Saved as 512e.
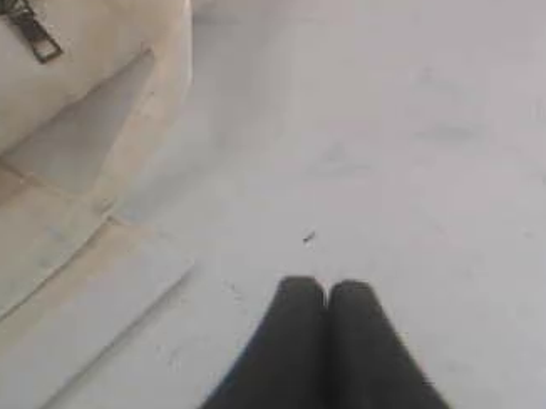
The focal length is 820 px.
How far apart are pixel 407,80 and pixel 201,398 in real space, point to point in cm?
21.9 cm.

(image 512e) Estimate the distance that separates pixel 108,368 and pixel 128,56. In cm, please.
17.5 cm.

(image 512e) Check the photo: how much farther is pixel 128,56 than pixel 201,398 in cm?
12.2 cm.

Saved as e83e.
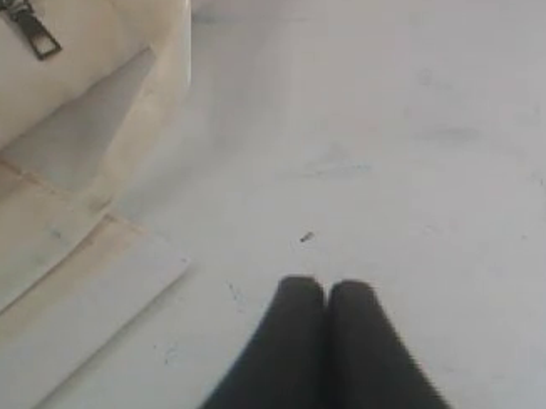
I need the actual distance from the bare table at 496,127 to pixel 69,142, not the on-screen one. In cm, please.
21.0 cm.

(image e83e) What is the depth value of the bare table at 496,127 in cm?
41.2 cm.

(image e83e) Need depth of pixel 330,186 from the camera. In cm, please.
37.6 cm.

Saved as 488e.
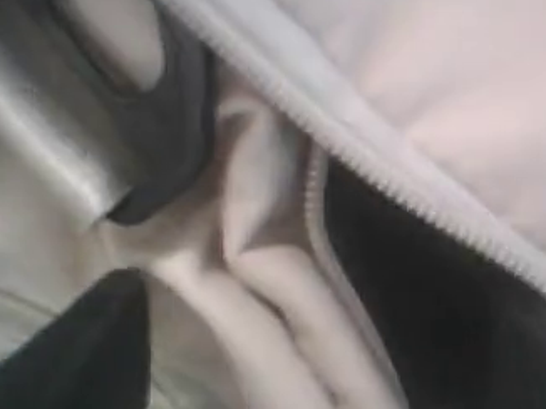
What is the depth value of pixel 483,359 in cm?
12.1 cm.

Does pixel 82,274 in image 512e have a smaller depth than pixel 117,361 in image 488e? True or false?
False.

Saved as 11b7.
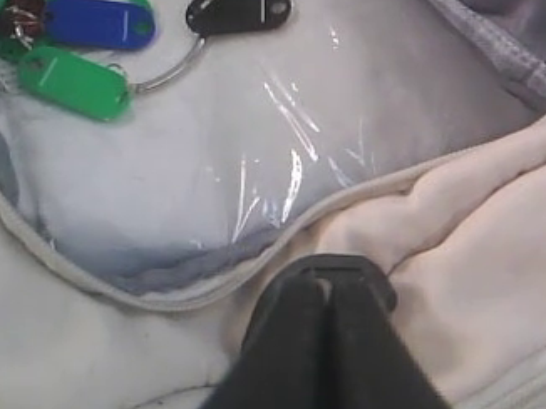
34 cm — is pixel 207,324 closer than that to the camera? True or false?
True.

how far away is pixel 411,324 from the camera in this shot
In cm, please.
23.0 cm.

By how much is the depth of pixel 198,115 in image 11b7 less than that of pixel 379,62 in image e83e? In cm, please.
9.7 cm.

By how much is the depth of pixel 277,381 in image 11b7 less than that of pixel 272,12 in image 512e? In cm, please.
40.3 cm.

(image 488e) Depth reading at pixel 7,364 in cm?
9.3 cm.

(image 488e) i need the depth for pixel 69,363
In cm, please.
9.2 cm.

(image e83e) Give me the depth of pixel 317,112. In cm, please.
41.7 cm.

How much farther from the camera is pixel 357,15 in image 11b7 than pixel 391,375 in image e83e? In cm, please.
27.4 cm.

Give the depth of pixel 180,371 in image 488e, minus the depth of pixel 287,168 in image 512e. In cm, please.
-25.0 cm.

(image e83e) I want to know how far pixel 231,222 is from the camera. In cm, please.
35.8 cm.

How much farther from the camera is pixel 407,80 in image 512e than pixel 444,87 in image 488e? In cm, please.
33.9 cm.

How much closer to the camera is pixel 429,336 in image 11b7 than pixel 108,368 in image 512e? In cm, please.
7.7 cm.

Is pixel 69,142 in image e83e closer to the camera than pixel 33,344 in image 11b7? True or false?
False.

